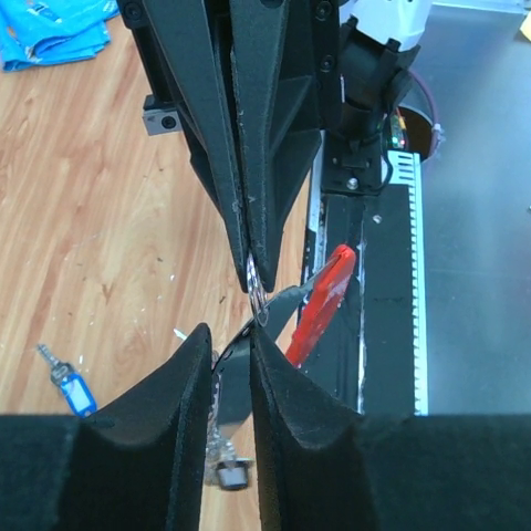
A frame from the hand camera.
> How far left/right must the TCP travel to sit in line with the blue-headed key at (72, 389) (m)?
Left: 0.154 metres
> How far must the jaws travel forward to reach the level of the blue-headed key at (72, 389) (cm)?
12.3 centimetres
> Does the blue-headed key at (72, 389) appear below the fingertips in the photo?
Yes
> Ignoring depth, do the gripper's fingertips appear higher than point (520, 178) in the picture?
No
